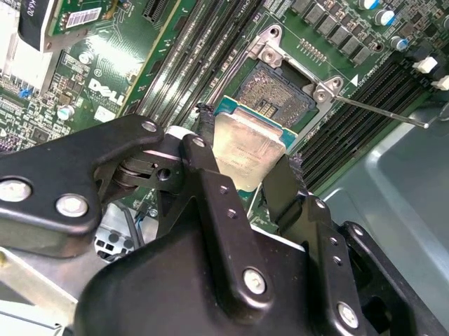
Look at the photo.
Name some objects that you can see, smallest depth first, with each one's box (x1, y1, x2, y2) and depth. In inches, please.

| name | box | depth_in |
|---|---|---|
| green expansion card | [51, 0, 119, 35] | 4.6 |
| cylindrical capacitor | [374, 9, 395, 26] | 6.3 |
| white plastic connector | [413, 57, 438, 74] | 6.5 |
| green computer motherboard | [0, 0, 449, 192] | 6.6 |
| cylindrical capacitor | [390, 36, 409, 52] | 6.7 |
| white plastic connector | [432, 76, 449, 91] | 6.8 |
| cylindrical capacitor | [79, 52, 94, 65] | 7.1 |
| black RAM slot | [300, 56, 428, 191] | 7.5 |
| cylindrical capacitor | [57, 105, 75, 121] | 7.7 |

